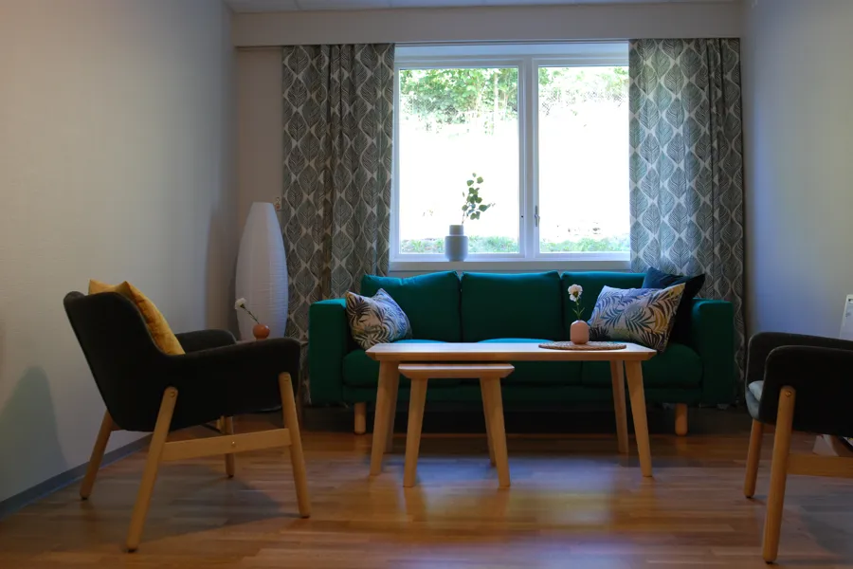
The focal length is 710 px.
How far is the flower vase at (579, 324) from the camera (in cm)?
318.0
